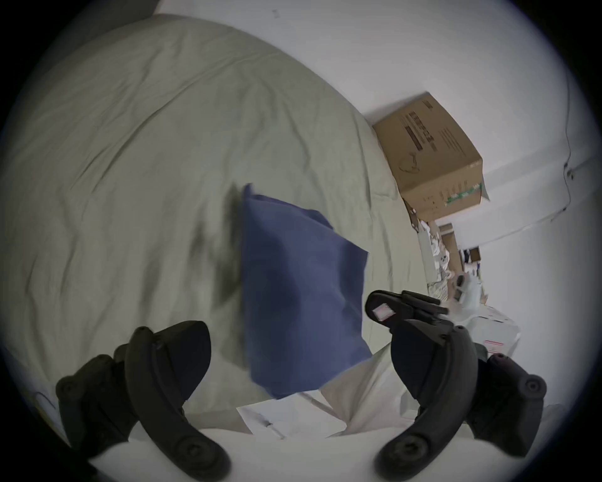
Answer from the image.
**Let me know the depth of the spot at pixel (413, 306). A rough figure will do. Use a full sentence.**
Measured from the camera, the spot at pixel (413, 306) is 168 millimetres away.

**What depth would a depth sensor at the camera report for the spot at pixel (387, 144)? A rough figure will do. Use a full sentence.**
The camera is separated from the spot at pixel (387, 144) by 914 millimetres.

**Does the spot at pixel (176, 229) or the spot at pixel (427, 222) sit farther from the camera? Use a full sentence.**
Between the spot at pixel (176, 229) and the spot at pixel (427, 222), the more distant from the lens is the spot at pixel (427, 222).

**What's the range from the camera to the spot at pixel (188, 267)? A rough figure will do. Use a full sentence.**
The camera's distance to the spot at pixel (188, 267) comes out to 145 millimetres.

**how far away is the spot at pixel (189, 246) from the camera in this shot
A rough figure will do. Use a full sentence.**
The distance between the lens and the spot at pixel (189, 246) is 151 millimetres.

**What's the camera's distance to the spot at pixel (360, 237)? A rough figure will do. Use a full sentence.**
The estimated depth of the spot at pixel (360, 237) from the camera is 367 millimetres.

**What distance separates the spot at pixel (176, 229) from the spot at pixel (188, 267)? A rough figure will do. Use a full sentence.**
A string stretched from the spot at pixel (176, 229) to the spot at pixel (188, 267) would measure 39 millimetres.

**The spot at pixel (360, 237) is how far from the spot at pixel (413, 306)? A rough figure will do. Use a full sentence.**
The vector from the spot at pixel (413, 306) to the spot at pixel (360, 237) has a length of 216 millimetres.

